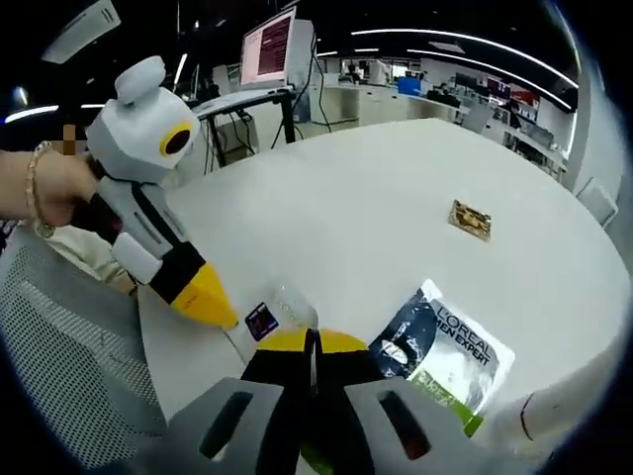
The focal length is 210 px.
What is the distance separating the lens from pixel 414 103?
1886 mm

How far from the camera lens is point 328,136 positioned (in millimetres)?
481

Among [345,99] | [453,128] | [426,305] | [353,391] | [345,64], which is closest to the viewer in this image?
[353,391]

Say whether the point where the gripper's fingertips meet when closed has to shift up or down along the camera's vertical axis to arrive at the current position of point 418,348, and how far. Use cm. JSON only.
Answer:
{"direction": "down", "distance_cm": 2.2}

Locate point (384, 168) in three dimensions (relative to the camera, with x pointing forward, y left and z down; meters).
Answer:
(0.328, -0.120, -0.118)

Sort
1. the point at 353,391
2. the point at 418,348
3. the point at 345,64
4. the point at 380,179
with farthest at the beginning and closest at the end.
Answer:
the point at 345,64
the point at 380,179
the point at 418,348
the point at 353,391

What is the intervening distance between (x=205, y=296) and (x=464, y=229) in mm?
273

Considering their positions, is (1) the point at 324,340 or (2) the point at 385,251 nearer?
(1) the point at 324,340

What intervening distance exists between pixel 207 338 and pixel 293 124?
2.302 ft

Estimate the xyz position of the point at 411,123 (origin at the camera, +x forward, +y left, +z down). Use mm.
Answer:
(622, -362, -423)

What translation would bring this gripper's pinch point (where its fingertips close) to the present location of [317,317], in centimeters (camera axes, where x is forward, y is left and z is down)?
(2.4, 0.8, 0.5)

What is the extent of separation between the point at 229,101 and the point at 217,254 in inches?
16.00

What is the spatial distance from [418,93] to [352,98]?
1.480 metres

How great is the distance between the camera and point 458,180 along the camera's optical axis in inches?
11.75

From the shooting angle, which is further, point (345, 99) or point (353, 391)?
point (345, 99)

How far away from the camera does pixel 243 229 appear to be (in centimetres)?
23.6

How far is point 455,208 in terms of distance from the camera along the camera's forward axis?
9.38 inches

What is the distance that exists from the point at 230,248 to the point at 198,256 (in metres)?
0.069

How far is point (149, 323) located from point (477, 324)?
29.8 centimetres

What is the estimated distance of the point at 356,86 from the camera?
2534 millimetres

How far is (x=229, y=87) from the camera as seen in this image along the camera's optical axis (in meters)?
3.659

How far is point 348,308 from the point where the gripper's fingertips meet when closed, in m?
0.032

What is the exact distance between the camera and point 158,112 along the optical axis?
0.081 m

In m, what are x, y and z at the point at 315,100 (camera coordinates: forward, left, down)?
(3.053, -0.031, -2.382)

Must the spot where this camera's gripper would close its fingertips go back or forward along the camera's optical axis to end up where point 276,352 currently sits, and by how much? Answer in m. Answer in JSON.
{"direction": "back", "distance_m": 0.047}

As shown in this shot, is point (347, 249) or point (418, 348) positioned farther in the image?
point (347, 249)

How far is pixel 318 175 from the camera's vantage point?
318 mm
